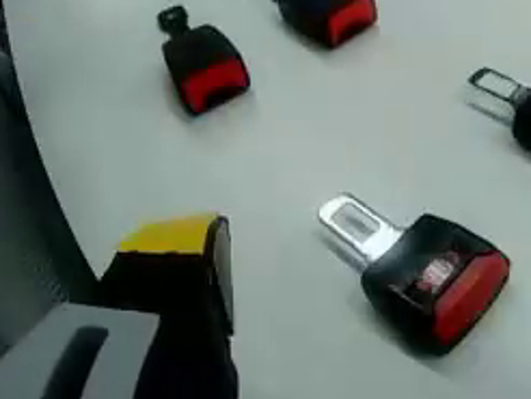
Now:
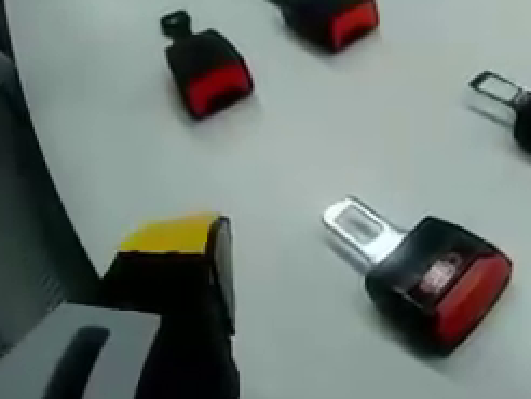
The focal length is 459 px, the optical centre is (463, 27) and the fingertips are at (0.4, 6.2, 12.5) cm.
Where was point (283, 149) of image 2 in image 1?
[280, 146]
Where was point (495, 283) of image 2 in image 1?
[493, 282]
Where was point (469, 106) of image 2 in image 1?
[467, 103]
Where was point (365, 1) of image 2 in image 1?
out of view
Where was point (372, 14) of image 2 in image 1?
[370, 9]
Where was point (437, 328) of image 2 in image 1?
[434, 328]
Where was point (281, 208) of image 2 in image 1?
[280, 204]
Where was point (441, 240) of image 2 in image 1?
[438, 238]
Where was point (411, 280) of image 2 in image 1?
[407, 278]
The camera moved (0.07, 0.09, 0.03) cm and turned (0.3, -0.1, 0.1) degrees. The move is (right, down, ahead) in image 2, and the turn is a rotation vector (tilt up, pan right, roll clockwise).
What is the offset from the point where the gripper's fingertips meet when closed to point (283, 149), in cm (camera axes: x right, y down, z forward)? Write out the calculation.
Match in image 1: (280, 146)
Lens distortion: too large to triangulate
Estimated depth ≈ 24.9 cm
Right of the camera ≈ -10.6 cm
Down from the camera ≈ 7.2 cm
From the fingertips = (right, down, depth) − fingertips = (-10.6, 7.2, 24.9) − (0.4, 6.2, 12.5) = (-11.0, 1.0, 12.4) cm
Would the fingertips close on that exact spot? no
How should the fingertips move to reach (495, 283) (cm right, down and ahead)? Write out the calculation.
Match in image 1: (493, 282)
Lens distortion: too large to triangulate
Estimated depth ≈ 16.9 cm
Right of the camera ≈ 1.3 cm
Down from the camera ≈ 10.7 cm
From the fingertips = (right, down, depth) − fingertips = (1.3, 10.7, 16.9) − (0.4, 6.2, 12.5) = (0.9, 4.5, 4.4) cm
Would the fingertips close on that exact spot? no
